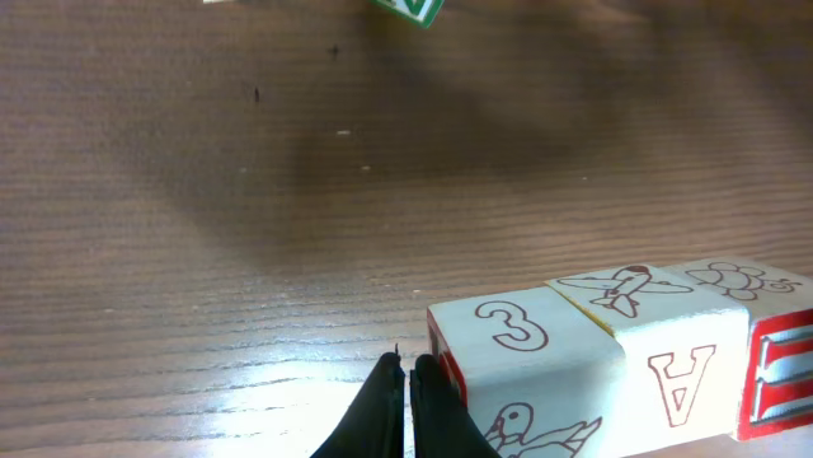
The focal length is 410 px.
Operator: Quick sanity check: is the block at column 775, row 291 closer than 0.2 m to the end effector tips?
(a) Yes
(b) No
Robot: (a)
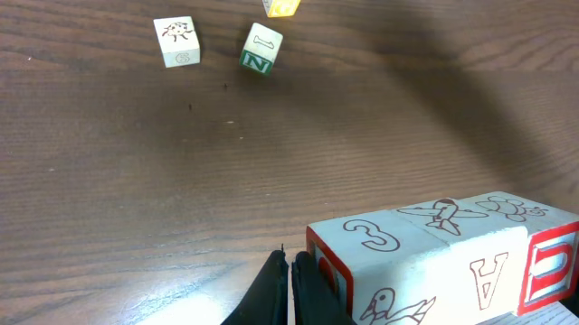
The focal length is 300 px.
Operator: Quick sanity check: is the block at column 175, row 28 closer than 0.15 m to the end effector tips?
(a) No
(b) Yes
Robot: (a)
